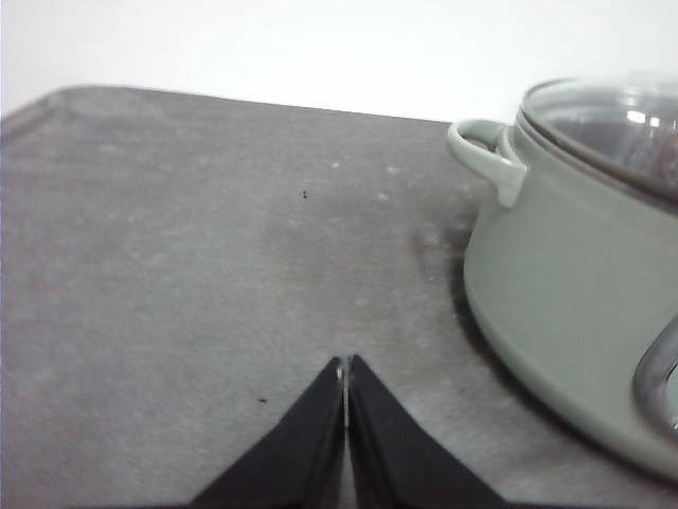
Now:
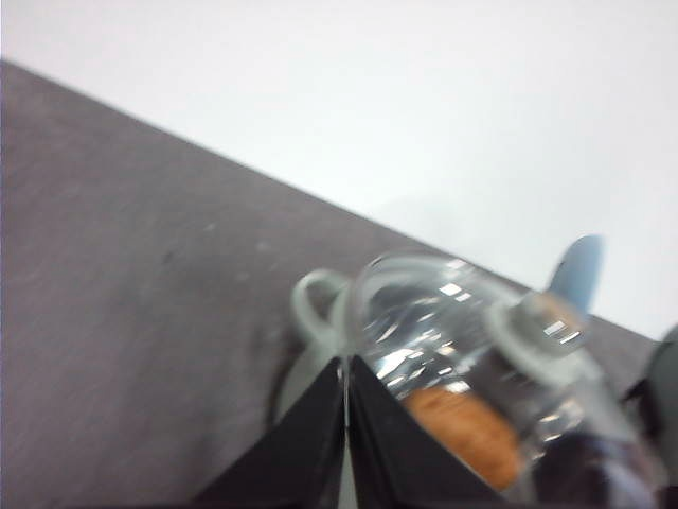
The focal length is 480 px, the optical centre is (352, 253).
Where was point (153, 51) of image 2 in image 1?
[235, 24]
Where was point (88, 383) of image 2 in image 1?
[265, 301]
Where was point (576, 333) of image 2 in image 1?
out of view
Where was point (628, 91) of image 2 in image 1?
out of view
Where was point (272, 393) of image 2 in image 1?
[453, 286]
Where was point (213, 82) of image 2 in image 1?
[297, 34]
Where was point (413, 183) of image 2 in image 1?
[536, 68]
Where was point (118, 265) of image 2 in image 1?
[261, 208]
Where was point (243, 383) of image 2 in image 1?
[418, 281]
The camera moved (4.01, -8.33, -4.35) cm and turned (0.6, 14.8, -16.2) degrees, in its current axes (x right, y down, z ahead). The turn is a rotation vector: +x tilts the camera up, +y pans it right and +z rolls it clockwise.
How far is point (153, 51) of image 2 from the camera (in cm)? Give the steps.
Same point in image 1: (235, 24)
Lens distortion: small
With the camera's turn undone = (235, 24) rotated by (-0.6, -14.8, 16.2) degrees = (172, -32)
Parallax in y = -32 - 51 = -83 px
Pixels from centre = -32 - 253 = -285 px
Depth = (focal length × move down - pixels from centre × move ahead) / parallax = (480 × (-8.33) - (-285) × (-4.35)) / (-83) = (-3998.4 - 1239.75) / (-83) = -5238.15 / (-83) = 63.1 cm
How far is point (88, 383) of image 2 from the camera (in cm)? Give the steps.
Same point in image 1: (265, 301)
Lens distortion: small
With the camera's turn undone = (265, 301) rotated by (-0.6, -14.8, 16.2) degrees = (117, 263)
Parallax in y = 263 - 383 = -120 px
Pixels from centre = 263 - 253 = 10 px
Depth = (focal length × move down - pixels from centre × move ahead) / parallax = (480 × (-8.33) - 10 × (-4.35)) / (-120) = (-3998.4 - (-43.5)) / (-120) = -3954.9 / (-120) = 33.0 cm
